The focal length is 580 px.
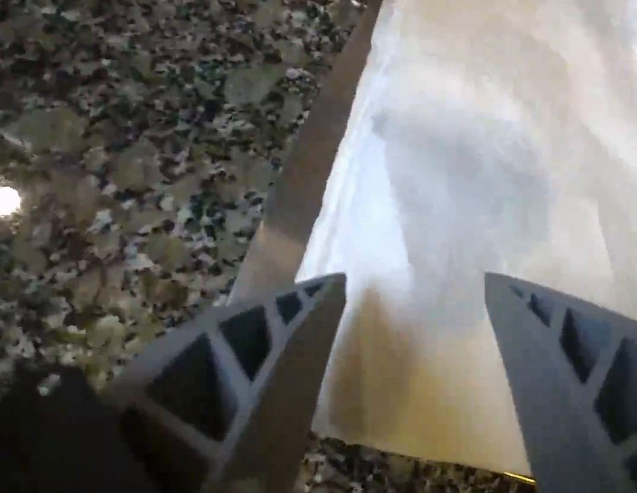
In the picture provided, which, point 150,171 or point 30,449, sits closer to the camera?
point 30,449

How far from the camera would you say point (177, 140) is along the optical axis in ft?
0.636

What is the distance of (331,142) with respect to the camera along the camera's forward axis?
0.188m

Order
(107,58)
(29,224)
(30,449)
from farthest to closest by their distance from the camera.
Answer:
(107,58), (29,224), (30,449)

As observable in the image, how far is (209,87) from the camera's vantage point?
0.203 m

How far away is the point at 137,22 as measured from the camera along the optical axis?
0.207 meters

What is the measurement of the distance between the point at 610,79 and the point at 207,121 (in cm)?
13.8

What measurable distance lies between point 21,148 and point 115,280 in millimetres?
54

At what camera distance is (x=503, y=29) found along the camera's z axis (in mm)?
176

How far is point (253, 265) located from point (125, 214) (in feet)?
0.140

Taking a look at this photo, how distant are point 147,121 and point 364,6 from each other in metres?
0.098

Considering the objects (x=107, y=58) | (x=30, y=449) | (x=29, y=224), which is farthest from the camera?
(x=107, y=58)

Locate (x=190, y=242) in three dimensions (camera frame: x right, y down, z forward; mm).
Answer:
(-39, 0, 183)

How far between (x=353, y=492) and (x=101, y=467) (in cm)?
11.2

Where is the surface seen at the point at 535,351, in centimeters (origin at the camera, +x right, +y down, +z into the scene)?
(3.5, 1.8, 9.4)

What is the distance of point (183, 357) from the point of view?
9.2cm

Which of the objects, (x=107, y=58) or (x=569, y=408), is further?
(x=107, y=58)

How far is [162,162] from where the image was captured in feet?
0.624

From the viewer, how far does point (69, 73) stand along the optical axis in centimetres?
19.6

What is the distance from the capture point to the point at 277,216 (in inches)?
7.15

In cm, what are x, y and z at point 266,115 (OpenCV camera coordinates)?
(-1.9, -4.4, 20.2)

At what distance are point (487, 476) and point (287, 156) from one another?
0.116 meters
